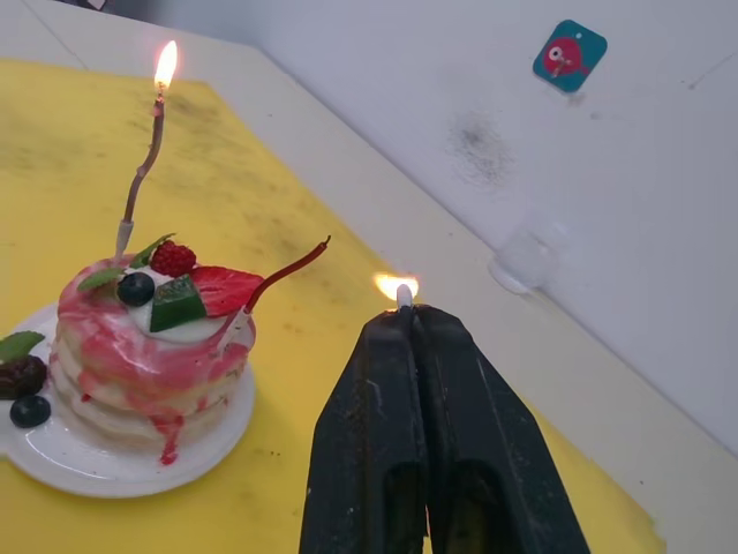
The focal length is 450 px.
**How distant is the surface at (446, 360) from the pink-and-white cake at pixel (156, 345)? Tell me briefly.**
My estimate is 12.6 cm.

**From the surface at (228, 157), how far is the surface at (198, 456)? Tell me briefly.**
Approximately 33.2 cm.

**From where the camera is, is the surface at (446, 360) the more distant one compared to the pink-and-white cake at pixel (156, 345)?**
no

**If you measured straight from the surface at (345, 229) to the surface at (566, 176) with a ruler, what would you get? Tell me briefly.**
33.1 cm or so.

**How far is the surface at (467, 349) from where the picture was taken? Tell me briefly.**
Somewhere near 7.7 cm.

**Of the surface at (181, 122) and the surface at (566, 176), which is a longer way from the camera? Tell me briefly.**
I think the surface at (566, 176).

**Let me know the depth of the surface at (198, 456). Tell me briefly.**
That's 21.7 cm.

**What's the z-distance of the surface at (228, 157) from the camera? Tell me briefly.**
Looks like 46.6 cm.

